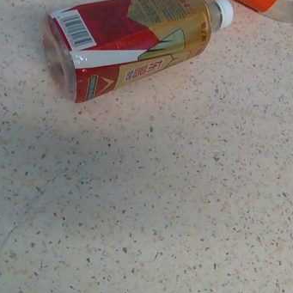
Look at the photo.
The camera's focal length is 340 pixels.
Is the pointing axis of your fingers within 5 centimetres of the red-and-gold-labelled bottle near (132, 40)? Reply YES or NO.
YES
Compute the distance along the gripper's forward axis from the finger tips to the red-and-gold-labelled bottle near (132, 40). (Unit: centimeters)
Roughly 19.4 centimetres
